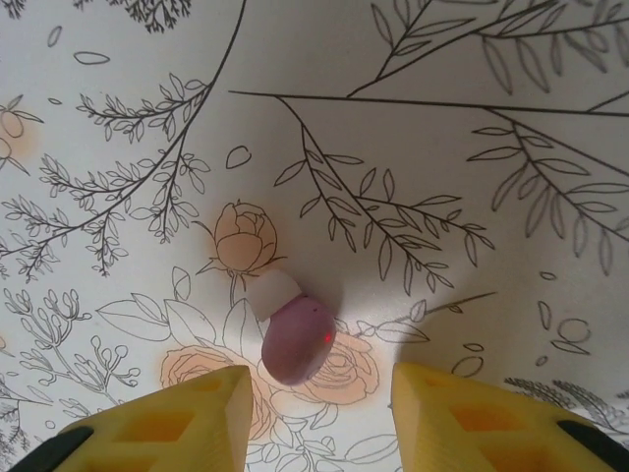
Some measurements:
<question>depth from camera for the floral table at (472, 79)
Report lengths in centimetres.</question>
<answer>Maybe 6.5 cm.</answer>
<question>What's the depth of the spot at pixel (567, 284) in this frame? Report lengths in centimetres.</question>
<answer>Roughly 7.4 cm from the viewpoint.</answer>
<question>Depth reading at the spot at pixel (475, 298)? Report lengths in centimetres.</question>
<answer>Estimated at 8.1 cm.</answer>
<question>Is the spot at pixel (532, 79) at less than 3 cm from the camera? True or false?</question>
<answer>false</answer>
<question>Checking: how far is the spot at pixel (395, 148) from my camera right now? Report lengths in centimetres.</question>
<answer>Roughly 7.3 cm.</answer>
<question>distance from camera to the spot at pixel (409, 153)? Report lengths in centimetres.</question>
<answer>Estimated at 7.3 cm.</answer>
